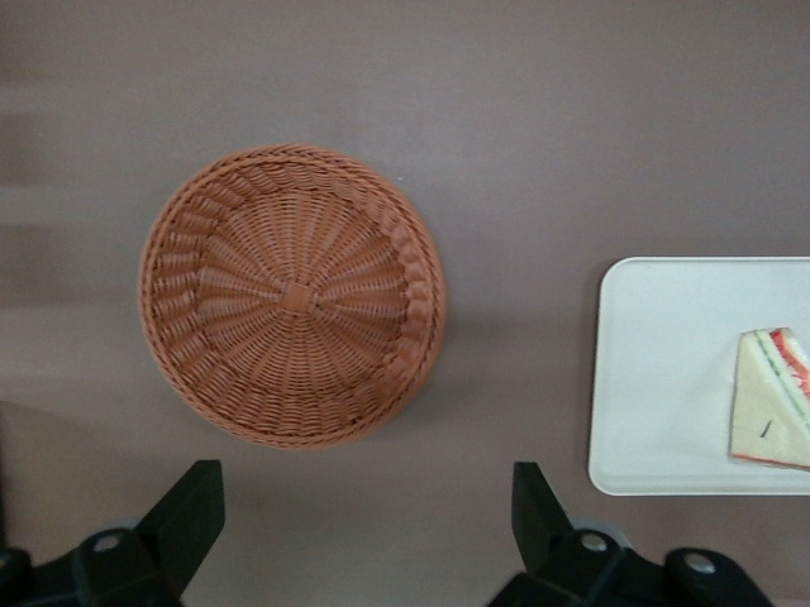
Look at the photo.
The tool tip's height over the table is 14.2 inches.
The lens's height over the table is 20.2 inches.
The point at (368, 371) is 0.6 inches above the table.
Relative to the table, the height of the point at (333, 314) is 0.6 inches.
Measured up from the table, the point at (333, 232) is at 0.7 inches.
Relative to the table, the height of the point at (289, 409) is 0.9 inches.
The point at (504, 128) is 0.0 inches above the table.
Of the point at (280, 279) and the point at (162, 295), the point at (280, 279) is lower.
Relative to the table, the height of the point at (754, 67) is 0.0 inches.
